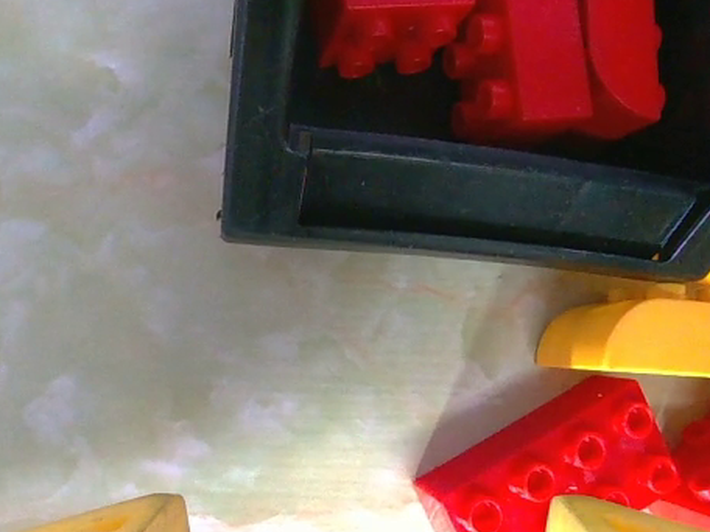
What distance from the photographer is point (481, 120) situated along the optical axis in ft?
0.50

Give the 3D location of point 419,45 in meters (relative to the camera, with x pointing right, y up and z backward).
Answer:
(0.016, 0.054, -0.152)

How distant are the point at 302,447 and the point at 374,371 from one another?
2.7 centimetres

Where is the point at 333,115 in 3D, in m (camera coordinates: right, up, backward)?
(-0.006, 0.039, -0.163)

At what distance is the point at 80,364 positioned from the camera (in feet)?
0.47

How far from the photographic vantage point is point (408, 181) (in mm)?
127

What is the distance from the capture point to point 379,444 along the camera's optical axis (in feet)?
0.53

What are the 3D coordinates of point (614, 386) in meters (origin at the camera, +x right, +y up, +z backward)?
(0.069, -0.032, -0.160)

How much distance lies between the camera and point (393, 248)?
0.449 feet

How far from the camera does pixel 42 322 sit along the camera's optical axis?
0.14 m

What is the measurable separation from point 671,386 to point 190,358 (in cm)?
14.3

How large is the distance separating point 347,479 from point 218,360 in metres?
0.05

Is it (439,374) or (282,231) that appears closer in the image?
(282,231)

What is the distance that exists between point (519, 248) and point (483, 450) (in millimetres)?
58

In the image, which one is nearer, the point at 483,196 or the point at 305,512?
the point at 483,196

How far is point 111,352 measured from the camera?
147mm

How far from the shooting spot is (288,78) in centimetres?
10.5

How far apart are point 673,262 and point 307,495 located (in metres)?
0.11

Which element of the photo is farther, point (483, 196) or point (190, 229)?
point (190, 229)

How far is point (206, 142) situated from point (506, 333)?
0.10m

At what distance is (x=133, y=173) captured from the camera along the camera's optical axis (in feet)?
0.50
